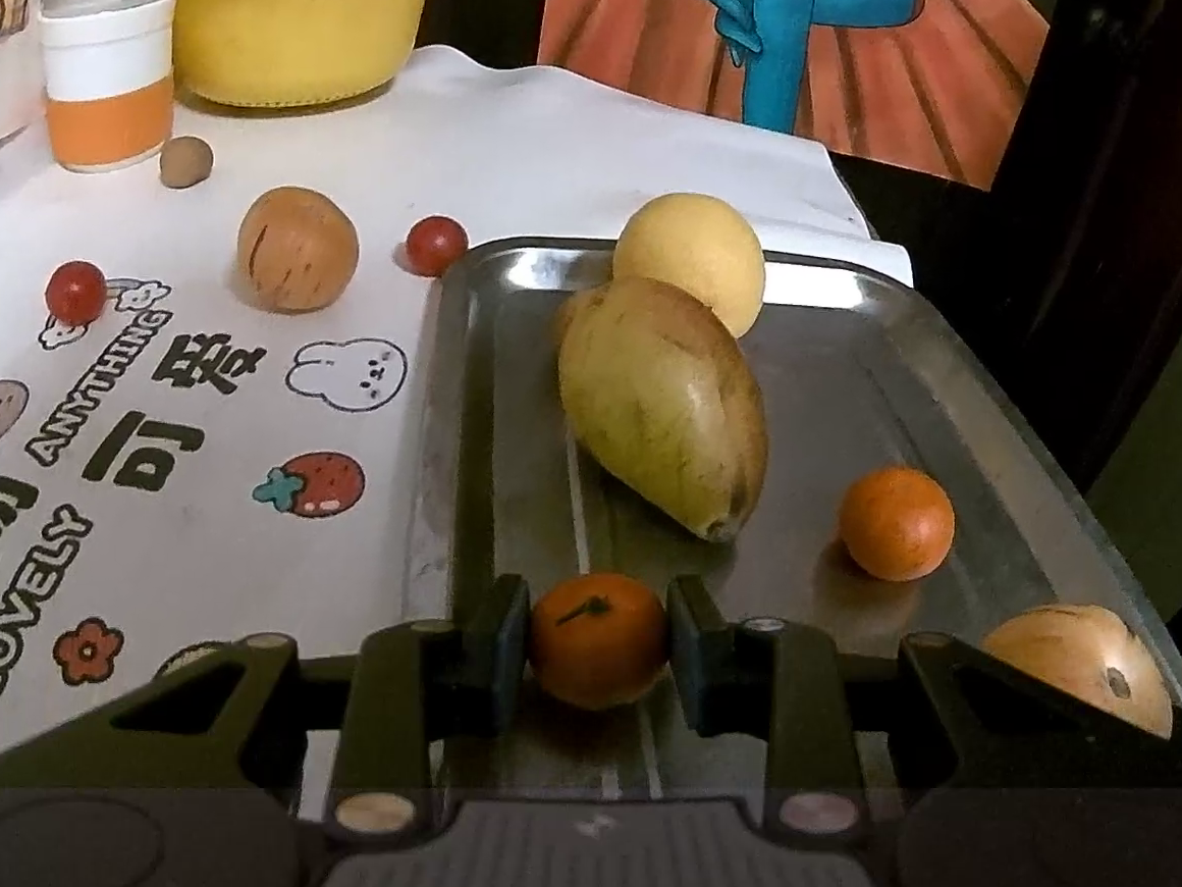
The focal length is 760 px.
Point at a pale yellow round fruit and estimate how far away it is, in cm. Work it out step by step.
Location: (690, 260)
Opposite edges: (628, 222), (764, 286)
Size in the image = √((764 − 628)² + (286 − 222)²) = 150 px
True size ≈ 5.1 cm
Depth = focal length × true size ÷ size in the image = 760 × 5.1 ÷ 150 = 25.8 cm
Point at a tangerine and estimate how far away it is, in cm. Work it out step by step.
Location: (596, 622)
Opposite edges: (598, 572), (598, 711)
Size in the image = 711 − 572 = 139 px
True size ≈ 2.8 cm
Depth = focal length × true size ÷ size in the image = 760 × 2.8 ÷ 139 = 15.3 cm
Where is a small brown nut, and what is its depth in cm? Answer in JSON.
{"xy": [185, 160], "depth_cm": 32.6}
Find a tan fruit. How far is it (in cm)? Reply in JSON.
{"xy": [1085, 668], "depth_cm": 12.0}
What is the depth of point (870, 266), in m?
0.352
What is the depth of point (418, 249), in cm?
28.8
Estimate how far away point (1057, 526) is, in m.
0.208
